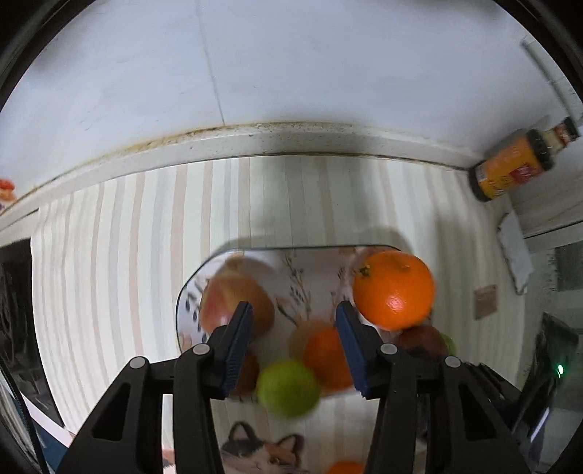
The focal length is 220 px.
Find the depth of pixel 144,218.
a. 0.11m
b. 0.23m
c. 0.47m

b.

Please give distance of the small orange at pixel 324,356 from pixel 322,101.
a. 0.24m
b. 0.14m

a.

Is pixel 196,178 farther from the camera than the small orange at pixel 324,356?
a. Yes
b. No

a.

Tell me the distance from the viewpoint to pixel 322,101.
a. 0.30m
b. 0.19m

b.

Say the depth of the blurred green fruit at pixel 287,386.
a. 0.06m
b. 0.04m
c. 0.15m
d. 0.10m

c.

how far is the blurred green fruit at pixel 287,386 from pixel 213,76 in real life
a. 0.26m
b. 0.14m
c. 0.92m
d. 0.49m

a.

